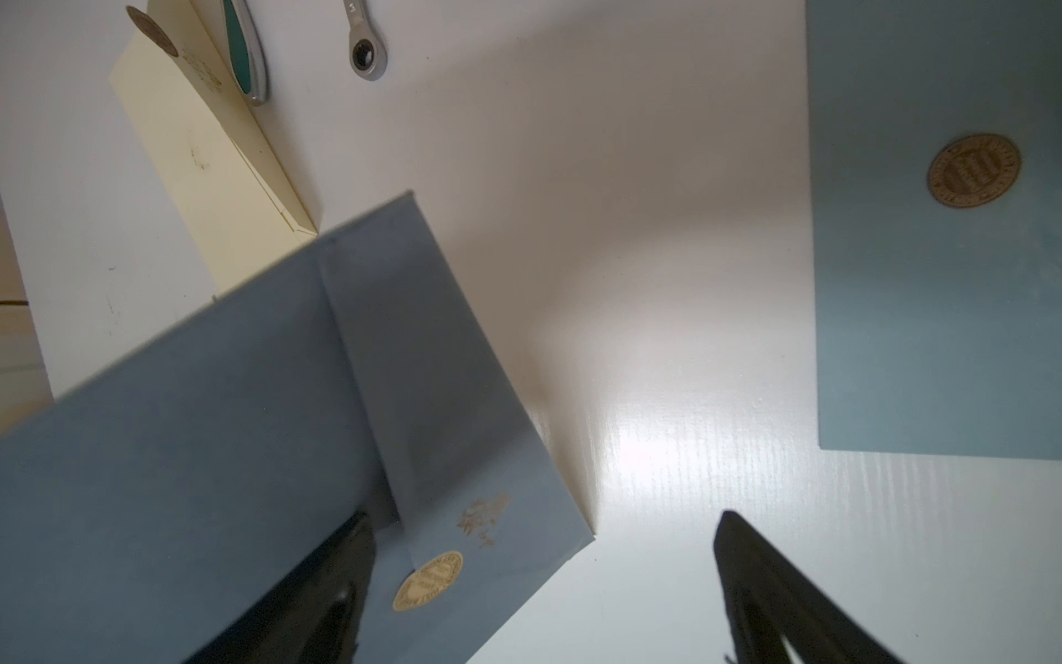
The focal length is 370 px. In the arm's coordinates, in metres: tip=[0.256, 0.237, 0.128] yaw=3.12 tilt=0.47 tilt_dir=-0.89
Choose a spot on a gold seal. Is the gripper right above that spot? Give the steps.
Gold seal: at (426, 584)
Going straight down, the gripper lands at: (609, 398)
Gap right in the picture ≈ -0.041 m
Gap up in the picture ≈ -0.030 m
Picture right, in the arm's axes = (cos(yaw), sin(yaw)) = (cos(3.12), sin(3.12)) = (-1.000, 0.022)
Picture up, in the arm's axes = (-sin(yaw), cos(yaw)) = (-0.022, -1.000)
Move = gap right × picture right + gap up × picture up = -0.041 × (-1.000, 0.022) + (-0.030) × (-0.022, -1.000) = (0.042, 0.029) m
Target = tip + move = (0.256, 0.237) + (0.042, 0.029) = (0.298, 0.266) m
Length of the move = √(0.042² + 0.029²) = 0.051 m
Lined up (within 0.02 m)? 0.051 ≥ 0.02, so no
